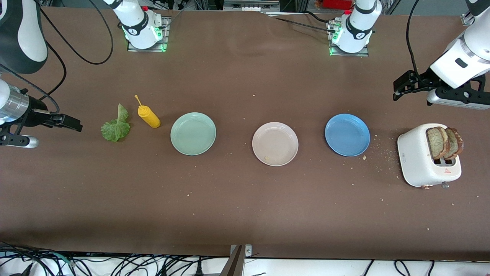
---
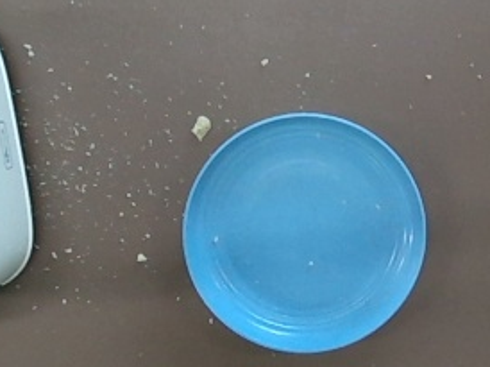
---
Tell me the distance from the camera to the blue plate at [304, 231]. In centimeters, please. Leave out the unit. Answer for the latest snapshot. 58.1
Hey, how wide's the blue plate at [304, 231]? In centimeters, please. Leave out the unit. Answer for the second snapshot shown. 19.8
